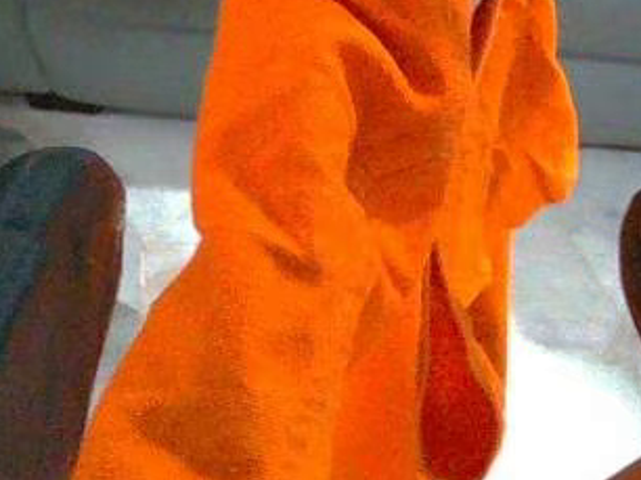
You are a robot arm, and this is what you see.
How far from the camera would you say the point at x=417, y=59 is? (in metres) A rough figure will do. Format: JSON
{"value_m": 0.19}
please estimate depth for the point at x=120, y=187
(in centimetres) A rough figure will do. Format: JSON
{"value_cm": 10}
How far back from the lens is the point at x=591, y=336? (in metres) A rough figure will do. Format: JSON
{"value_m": 1.06}
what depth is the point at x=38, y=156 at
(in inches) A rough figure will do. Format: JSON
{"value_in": 4}
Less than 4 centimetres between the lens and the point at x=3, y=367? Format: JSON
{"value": false}
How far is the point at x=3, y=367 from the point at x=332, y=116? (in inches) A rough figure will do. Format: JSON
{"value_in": 5}
